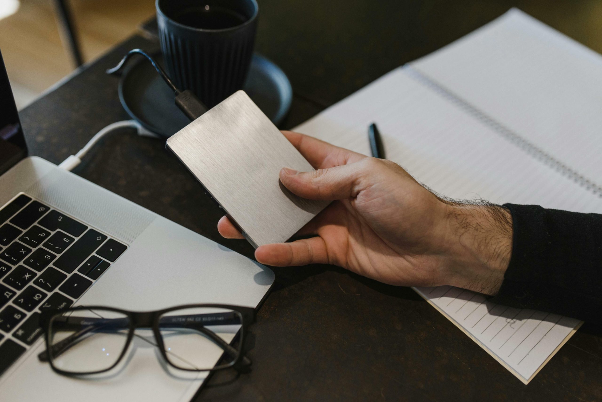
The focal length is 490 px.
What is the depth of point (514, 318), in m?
0.360
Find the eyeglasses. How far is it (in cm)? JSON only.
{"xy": [166, 326], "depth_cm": 30.9}
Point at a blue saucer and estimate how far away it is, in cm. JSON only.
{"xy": [170, 117], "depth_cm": 43.4}
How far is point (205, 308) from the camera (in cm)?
31.9
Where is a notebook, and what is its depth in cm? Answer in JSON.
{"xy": [490, 150], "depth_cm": 46.7}
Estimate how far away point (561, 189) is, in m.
0.444
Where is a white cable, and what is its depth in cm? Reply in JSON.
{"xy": [98, 137], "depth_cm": 42.2}
